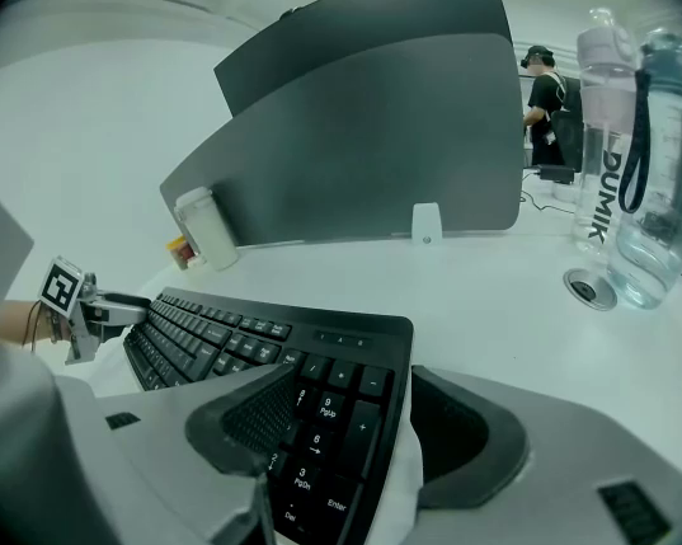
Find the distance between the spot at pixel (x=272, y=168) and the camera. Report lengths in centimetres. 27.1 cm
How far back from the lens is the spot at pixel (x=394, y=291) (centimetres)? 19.6 cm
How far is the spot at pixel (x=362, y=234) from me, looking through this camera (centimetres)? 29.0 cm
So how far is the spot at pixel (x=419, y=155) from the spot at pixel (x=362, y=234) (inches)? 5.4 in
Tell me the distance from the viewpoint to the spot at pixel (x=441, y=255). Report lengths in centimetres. 22.0 cm
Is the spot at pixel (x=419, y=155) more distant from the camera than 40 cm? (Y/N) N
